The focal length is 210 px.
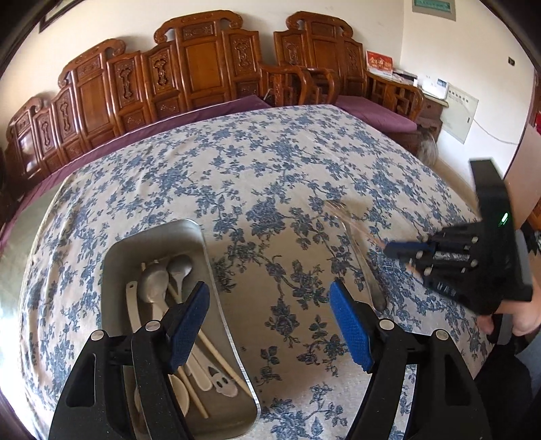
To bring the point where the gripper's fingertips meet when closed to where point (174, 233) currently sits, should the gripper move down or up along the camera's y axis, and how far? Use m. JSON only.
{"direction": "up", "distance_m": 0.031}

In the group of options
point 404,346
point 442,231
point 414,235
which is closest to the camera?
point 404,346

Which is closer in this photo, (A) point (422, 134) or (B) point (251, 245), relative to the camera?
(B) point (251, 245)

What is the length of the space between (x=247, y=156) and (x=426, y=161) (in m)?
1.678

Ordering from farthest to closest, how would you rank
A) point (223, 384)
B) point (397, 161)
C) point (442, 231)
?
point (397, 161), point (442, 231), point (223, 384)

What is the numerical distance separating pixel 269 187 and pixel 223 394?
288mm

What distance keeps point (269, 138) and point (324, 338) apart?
41.2 centimetres

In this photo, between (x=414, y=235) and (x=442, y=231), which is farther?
(x=414, y=235)

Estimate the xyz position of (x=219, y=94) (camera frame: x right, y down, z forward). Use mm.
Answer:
(-296, -796, 1005)

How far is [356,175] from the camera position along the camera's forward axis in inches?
13.74

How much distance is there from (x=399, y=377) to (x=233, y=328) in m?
0.171

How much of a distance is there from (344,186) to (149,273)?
1.026ft

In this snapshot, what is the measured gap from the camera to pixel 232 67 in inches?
36.57

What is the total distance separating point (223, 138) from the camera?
453 mm

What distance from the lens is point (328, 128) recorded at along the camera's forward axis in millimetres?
486

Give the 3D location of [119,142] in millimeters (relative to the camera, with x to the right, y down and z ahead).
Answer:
(-806, -472, 826)

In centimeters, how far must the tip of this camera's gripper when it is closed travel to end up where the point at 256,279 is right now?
9.7

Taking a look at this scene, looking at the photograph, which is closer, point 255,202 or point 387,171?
point 255,202

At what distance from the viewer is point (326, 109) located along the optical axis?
23.86 inches

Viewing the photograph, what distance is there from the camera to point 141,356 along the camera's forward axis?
5.4 cm

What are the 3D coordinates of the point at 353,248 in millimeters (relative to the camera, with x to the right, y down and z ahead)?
(105, 23, 247)

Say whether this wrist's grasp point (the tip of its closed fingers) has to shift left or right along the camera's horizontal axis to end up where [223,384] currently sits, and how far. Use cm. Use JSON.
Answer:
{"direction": "left", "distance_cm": 4.3}

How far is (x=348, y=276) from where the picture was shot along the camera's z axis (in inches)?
8.76

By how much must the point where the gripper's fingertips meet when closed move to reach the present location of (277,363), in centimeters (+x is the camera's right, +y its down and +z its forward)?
(0.7, 8.9, 3.5)

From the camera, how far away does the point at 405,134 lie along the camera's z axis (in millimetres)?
889

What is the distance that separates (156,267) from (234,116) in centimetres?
51.8

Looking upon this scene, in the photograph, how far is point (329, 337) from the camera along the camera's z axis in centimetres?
17.9
